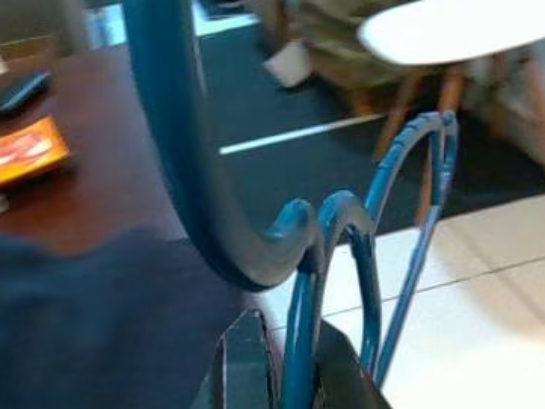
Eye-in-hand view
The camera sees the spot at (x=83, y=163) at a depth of 47 cm.
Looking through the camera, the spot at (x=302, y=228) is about 8 cm away.
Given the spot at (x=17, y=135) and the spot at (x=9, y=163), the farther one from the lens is the spot at (x=17, y=135).
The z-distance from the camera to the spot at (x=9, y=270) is 30 cm.
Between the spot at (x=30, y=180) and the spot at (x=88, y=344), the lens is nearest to the spot at (x=88, y=344).
